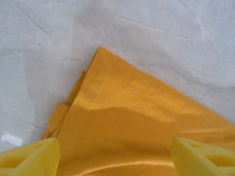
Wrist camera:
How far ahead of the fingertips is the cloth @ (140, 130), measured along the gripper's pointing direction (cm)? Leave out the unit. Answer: 8.4
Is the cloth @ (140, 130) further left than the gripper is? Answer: no
